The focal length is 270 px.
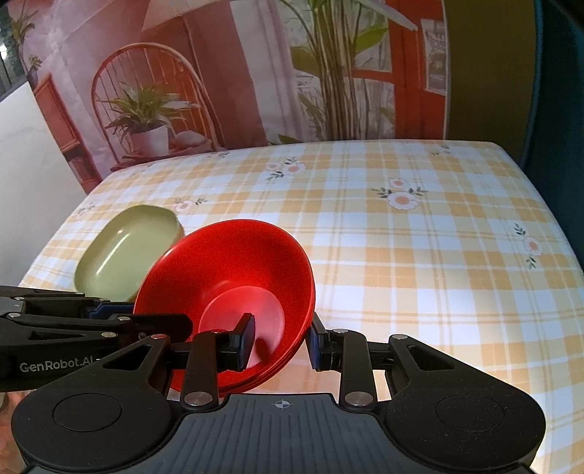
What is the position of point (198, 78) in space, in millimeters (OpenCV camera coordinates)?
(-180, -393, 496)

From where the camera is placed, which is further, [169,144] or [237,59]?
[169,144]

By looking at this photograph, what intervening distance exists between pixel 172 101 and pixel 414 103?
0.545 meters

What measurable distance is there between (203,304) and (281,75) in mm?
487

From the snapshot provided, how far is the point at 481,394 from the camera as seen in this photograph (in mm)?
47

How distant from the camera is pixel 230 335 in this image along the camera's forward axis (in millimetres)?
102

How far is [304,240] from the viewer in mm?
300

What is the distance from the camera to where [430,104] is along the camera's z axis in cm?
40.5

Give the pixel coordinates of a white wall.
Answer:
(26, 182)

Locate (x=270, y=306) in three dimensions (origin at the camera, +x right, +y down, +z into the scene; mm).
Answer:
(-5, 33, 173)

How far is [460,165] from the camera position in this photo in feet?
1.121

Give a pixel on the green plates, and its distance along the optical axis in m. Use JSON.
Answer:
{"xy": [121, 252], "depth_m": 0.346}

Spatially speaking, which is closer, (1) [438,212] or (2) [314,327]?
(2) [314,327]

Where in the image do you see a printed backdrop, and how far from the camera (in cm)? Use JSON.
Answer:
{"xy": [256, 73], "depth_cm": 46.9}

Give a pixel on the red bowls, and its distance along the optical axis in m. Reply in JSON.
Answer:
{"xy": [238, 270], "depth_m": 0.186}

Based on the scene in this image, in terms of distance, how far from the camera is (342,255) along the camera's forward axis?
0.273 m

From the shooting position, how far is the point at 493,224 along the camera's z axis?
0.818 feet

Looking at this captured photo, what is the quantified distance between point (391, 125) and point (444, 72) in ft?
0.534

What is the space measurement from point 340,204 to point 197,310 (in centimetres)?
22.4

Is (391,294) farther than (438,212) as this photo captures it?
No

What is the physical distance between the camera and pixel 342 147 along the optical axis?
1.454ft
